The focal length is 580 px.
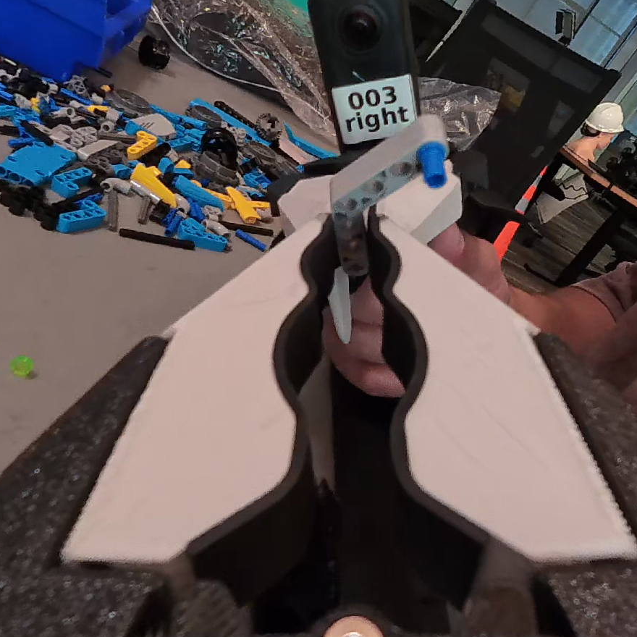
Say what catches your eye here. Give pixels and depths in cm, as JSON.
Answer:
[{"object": "blue pin", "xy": [431, 163], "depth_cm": 11.4}]

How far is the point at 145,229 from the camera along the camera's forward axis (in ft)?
1.230

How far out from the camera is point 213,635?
0.059 meters

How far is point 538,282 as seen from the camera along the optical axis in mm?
3382

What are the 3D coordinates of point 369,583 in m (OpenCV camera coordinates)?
(0.021, 0.099, 0.229)

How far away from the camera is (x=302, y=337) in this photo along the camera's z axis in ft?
0.327

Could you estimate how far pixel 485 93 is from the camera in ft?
3.276

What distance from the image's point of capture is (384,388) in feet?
0.910

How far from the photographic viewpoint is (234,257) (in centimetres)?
40.2

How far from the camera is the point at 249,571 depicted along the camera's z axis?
0.239ft
